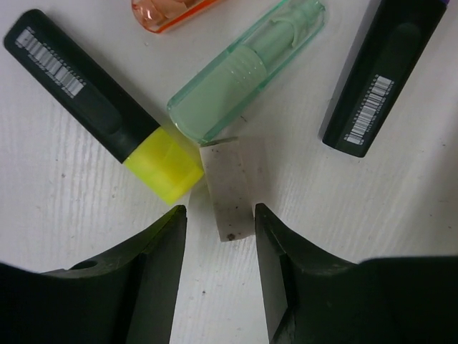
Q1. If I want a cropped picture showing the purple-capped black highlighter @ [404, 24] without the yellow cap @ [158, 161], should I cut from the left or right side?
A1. Left.

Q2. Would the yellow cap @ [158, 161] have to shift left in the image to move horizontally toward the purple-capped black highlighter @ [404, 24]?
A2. No.

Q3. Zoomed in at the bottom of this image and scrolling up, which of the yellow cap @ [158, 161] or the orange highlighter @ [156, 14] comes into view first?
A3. The yellow cap.

